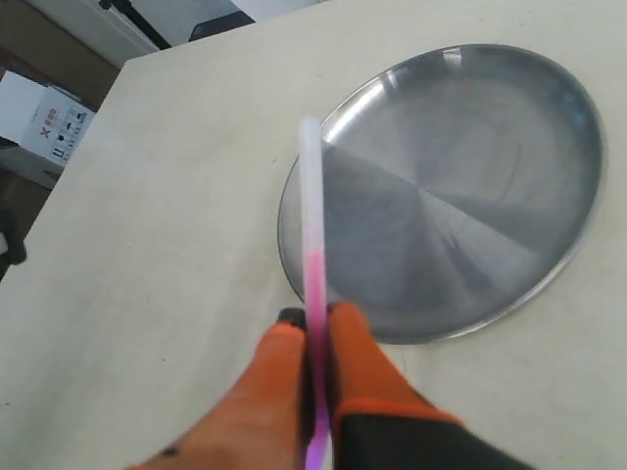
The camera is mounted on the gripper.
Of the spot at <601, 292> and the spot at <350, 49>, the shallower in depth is the spot at <601, 292>.
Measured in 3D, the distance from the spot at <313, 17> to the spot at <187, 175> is 25 centimetres.
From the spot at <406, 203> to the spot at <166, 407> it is 29 centimetres.
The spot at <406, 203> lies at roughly 39 centimetres from the camera.
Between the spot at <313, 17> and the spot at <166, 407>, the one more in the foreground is the spot at <166, 407>.
